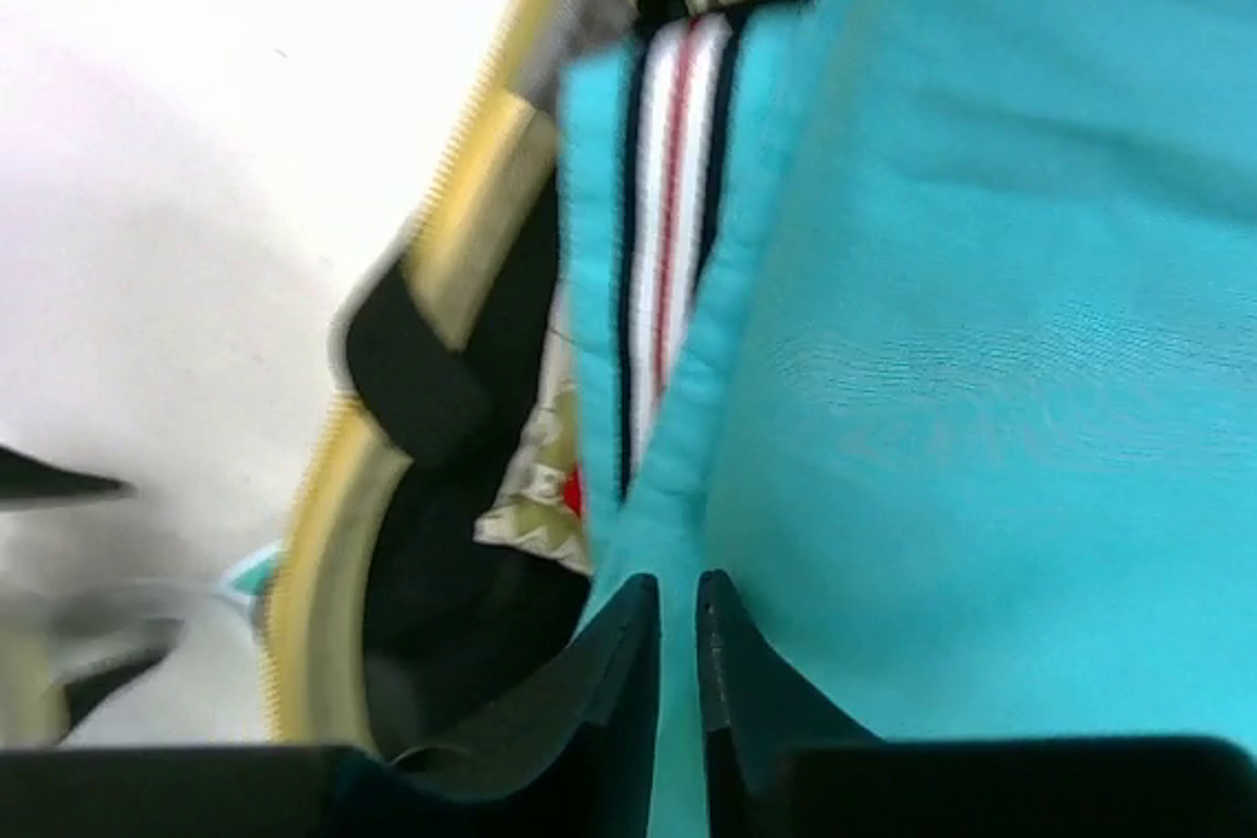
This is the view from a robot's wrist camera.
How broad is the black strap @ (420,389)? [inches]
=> 0.8 inches
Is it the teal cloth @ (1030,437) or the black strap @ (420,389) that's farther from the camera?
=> the black strap
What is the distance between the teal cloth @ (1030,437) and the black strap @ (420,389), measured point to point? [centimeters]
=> 11.7 centimeters
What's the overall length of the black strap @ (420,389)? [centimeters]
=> 3.6 centimeters
